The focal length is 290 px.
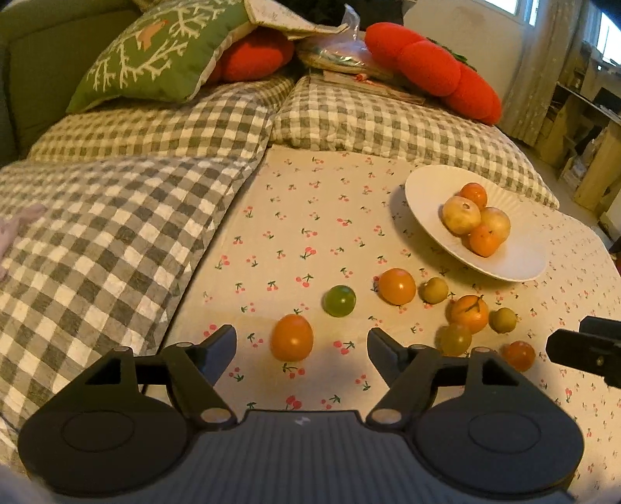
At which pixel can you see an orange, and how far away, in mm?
(291, 336), 210 mm

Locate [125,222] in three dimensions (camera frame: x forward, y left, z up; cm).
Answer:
(22.3, 15.8, 3.9)

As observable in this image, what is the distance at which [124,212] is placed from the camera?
0.229 meters

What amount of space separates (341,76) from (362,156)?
0.793ft

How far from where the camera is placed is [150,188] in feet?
0.844

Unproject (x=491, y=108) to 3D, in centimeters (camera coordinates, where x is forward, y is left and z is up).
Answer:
(45.5, -41.0, 33.8)

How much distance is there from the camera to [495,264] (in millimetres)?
278

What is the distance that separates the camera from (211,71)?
14.70 inches

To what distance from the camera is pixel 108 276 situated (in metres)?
0.192

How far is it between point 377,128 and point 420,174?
0.406ft

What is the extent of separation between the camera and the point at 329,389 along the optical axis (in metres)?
0.207

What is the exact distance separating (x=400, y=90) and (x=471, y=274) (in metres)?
0.447

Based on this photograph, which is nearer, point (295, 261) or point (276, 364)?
point (276, 364)

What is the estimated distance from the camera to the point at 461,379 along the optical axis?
0.080 meters

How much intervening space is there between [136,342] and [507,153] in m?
0.633

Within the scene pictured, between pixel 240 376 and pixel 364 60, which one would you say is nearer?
pixel 240 376

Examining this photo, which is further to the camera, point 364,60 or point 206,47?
point 364,60

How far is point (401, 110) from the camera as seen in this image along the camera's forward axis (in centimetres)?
43.7
